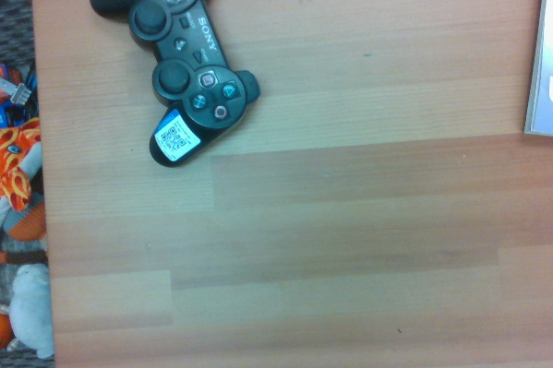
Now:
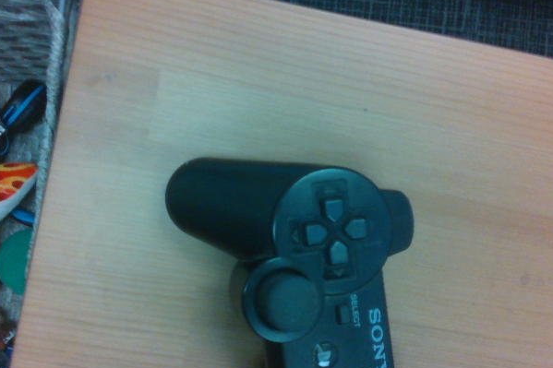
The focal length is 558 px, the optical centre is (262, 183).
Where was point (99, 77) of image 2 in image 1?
out of view
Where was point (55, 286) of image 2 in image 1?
[51, 70]
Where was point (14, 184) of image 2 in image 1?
hidden
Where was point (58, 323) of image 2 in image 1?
[58, 89]
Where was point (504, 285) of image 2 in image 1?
[291, 8]
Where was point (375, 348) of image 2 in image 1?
[206, 36]
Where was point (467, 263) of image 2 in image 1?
[267, 1]
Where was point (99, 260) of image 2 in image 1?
[70, 51]
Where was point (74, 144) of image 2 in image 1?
out of view
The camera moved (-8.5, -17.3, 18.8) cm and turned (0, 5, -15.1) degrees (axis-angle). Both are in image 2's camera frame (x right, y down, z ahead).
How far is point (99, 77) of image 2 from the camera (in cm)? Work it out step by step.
Same point in image 1: out of view, so can't triangulate
Estimated depth ≈ 23.5 cm
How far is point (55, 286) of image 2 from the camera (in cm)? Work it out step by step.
Same point in image 1: (51, 70)
Lens distortion: small
With the camera's turn undone = (51, 70) rotated by (0, -5, 15.1) degrees = (33, 7)
Shift in y = 7 - 286 = -279 px
Pixels from centre = 7 - 183 = -176 px
Depth = (focal length × move down - pixels from centre × move ahead) / shift = (558 × (-17.3) - (-176) × 18.8) / (-279) = (-9653.4 - (-3308.8)) / (-279) = -6344.6 / (-279) = 22.7 cm
